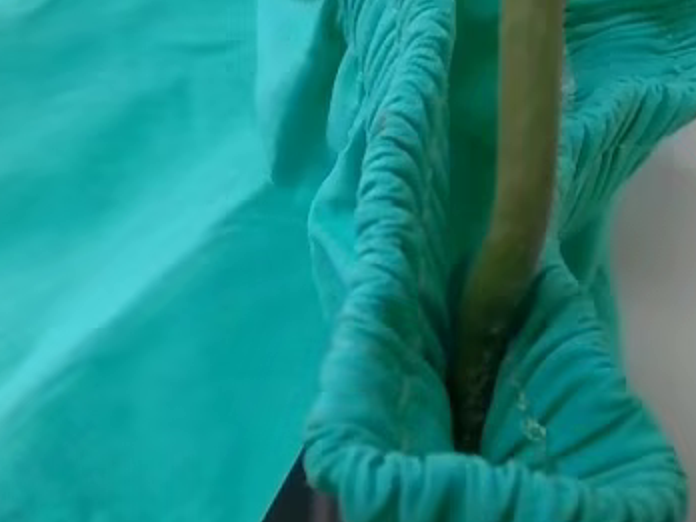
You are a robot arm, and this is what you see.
(1) Distance of point (357, 271) relative to point (123, 115) (cm)? Return JSON.
Solution: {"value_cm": 16.4}
(2) Give me the range from the camera to point (455, 327). In cm, please. Return JSON.
Solution: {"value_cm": 6.6}
(3) Point (123, 115) is less than 10cm from camera, true? Return JSON.
Solution: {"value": false}
(4) Estimate depth: point (49, 57). In cm, please. Return JSON.
Solution: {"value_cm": 22.5}
(5) How far away does point (163, 329) sit from the point where this was shot (cm)? Return JSON.
Solution: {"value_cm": 15.7}
(6) Can you measure point (517, 301) to point (49, 57) (cm)? Return JSON.
Solution: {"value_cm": 19.8}
(7) I'm wondering how far point (455, 327) is from point (83, 337). In cm, please. Return JSON.
Solution: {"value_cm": 11.4}
